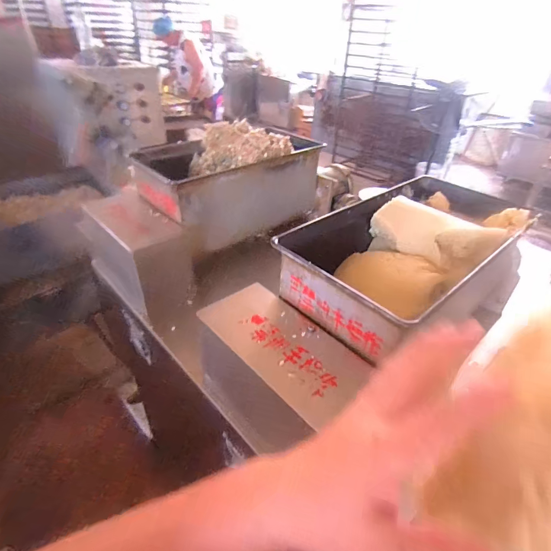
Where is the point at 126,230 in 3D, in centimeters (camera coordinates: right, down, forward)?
(-34.5, -10.5, 80.6)

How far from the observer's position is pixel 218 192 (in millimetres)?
807

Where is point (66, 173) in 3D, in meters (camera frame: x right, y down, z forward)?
(-0.989, -0.482, 1.648)

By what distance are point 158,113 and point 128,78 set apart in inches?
9.36

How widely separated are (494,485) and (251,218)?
810 millimetres

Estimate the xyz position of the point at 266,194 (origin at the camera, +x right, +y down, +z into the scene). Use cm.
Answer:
(-2.5, -21.5, 92.2)

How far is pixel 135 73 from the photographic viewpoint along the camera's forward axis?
186.3cm

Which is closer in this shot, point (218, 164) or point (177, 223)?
point (177, 223)

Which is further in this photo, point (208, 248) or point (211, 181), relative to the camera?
point (208, 248)

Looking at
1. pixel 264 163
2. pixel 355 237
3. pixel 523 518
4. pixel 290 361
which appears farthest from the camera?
pixel 264 163

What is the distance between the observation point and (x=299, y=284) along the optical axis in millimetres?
530

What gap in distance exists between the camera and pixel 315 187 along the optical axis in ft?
3.409

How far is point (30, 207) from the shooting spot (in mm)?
1532

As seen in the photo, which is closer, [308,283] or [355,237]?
[308,283]

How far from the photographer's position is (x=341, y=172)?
1.150 meters

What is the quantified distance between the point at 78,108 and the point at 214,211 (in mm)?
1390

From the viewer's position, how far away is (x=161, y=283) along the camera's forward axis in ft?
2.673

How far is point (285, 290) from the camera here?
55.5 cm

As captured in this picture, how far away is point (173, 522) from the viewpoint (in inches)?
9.45

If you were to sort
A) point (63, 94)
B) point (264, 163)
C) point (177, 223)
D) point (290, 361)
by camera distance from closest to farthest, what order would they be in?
point (290, 361)
point (177, 223)
point (264, 163)
point (63, 94)

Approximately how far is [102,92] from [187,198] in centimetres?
143.5

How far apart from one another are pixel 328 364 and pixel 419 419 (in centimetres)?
25.5

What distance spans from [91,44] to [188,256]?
5.166 ft
